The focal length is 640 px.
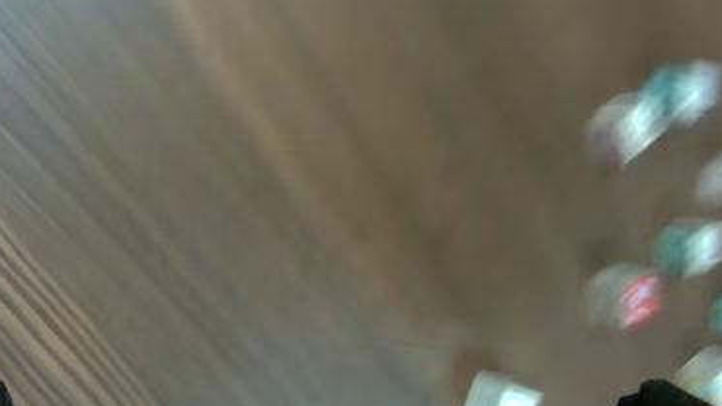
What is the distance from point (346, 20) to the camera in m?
0.349

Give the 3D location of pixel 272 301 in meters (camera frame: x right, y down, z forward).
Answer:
(-0.048, 0.053, 0.343)

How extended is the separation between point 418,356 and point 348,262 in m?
0.078

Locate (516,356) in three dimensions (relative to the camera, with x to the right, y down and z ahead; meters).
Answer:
(0.102, 0.101, 0.428)

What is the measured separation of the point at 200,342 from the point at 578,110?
0.289 metres

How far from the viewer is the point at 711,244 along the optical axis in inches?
18.62

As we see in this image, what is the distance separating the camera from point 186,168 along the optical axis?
1.032 ft

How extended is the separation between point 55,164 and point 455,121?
226mm

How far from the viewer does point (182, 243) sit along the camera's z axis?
1.041 feet

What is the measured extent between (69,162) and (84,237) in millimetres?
36

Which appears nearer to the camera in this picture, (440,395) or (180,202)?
(180,202)

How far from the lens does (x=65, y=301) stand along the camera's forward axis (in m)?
0.294

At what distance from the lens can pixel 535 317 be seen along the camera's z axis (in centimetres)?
43.3

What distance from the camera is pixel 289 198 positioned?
0.342 m

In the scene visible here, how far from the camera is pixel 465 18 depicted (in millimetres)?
386

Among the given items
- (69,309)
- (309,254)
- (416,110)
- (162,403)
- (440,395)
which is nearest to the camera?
(69,309)

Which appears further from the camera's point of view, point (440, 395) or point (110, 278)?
point (440, 395)

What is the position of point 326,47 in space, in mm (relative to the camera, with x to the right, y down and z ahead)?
(-19, -85, 345)

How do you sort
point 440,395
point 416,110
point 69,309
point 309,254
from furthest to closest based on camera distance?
point 440,395 > point 416,110 > point 309,254 > point 69,309

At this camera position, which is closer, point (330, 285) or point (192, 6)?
point (192, 6)

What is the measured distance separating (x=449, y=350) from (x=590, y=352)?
0.406 feet

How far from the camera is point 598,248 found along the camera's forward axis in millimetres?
455

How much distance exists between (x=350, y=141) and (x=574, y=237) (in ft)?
0.607
